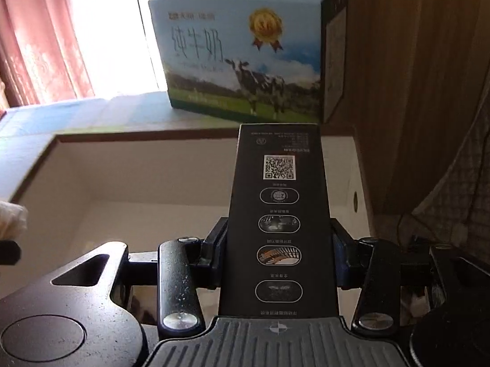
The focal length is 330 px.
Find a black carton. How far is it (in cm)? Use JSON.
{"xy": [281, 221], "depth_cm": 11.7}
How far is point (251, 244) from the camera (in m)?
0.110
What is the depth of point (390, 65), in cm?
63.5
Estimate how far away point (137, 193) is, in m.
0.392
